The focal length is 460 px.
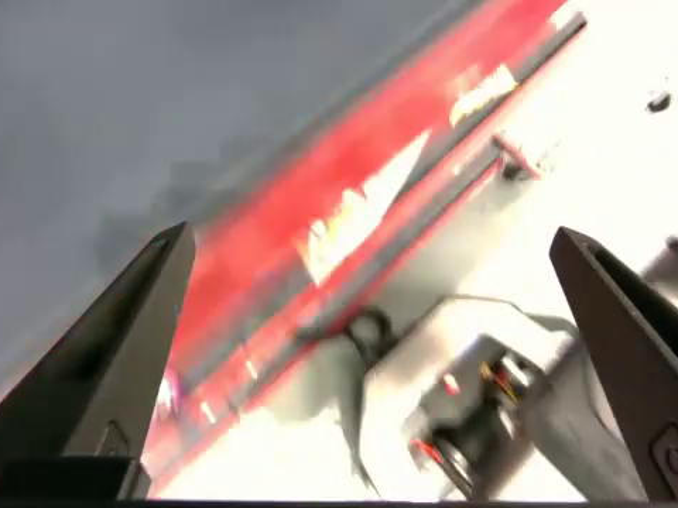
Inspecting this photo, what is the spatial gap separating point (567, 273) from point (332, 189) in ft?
0.383

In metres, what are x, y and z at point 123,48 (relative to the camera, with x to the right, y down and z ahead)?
(-0.097, -0.092, 0.209)

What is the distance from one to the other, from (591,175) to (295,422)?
1081 millimetres

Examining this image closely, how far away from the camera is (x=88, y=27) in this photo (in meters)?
0.210

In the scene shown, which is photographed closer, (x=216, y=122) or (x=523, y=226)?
(x=216, y=122)

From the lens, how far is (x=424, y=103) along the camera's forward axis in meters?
0.230

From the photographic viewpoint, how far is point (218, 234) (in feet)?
0.607

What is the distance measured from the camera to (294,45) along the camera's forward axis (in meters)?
0.216

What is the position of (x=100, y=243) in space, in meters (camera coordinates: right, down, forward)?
(-0.093, -0.004, 0.181)

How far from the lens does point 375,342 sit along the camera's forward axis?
1.099 m

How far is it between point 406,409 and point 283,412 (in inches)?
11.90

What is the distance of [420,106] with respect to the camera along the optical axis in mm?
228

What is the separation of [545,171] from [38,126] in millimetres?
1352

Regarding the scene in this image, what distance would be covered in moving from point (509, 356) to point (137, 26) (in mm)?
981

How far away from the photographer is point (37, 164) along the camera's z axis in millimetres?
190

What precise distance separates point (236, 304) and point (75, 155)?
91 mm

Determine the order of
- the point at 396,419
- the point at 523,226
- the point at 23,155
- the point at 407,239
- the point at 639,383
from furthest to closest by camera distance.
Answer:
the point at 523,226 → the point at 407,239 → the point at 396,419 → the point at 23,155 → the point at 639,383

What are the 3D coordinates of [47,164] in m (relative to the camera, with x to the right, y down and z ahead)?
(-0.120, -0.037, 0.190)

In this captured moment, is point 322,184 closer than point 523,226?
Yes

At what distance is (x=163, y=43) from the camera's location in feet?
0.693

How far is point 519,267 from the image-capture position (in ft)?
4.206

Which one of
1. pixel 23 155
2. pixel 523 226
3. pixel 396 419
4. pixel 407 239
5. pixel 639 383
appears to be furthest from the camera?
pixel 523 226

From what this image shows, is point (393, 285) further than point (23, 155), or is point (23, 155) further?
point (393, 285)
